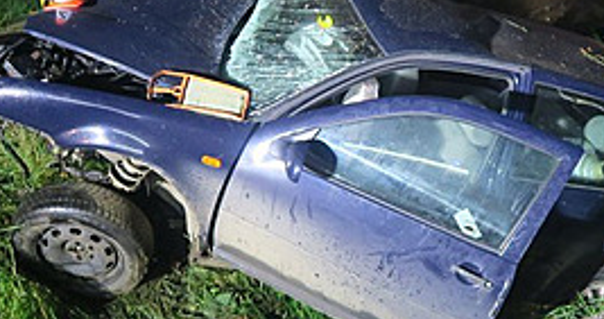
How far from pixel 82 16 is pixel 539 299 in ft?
8.75

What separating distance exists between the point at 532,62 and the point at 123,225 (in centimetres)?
208

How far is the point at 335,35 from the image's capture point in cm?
506

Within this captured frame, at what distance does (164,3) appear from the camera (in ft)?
18.2

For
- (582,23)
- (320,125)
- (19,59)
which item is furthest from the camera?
(582,23)

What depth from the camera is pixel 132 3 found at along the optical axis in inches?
218

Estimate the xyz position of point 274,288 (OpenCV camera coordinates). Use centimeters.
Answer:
(-13, 62, 511)

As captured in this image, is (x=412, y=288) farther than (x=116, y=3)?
No

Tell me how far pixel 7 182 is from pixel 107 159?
737mm

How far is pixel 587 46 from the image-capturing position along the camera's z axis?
5.53 m

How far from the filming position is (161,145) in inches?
190

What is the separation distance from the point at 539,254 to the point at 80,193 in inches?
86.4

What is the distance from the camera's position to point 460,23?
5234 mm

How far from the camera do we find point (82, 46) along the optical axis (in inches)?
199

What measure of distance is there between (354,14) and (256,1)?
0.73 meters

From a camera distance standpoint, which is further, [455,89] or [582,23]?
[582,23]

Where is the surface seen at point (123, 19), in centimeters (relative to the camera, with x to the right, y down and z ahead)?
(-88, -70, 537)

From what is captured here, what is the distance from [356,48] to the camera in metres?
4.97

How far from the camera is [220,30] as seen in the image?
5435 mm

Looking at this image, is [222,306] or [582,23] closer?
[222,306]

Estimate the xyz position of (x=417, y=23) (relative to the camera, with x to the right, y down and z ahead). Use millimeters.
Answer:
(560, -659, 5088)

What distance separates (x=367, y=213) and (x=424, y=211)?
0.25 m

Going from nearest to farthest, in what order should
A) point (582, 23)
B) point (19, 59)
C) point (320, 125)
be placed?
1. point (320, 125)
2. point (19, 59)
3. point (582, 23)
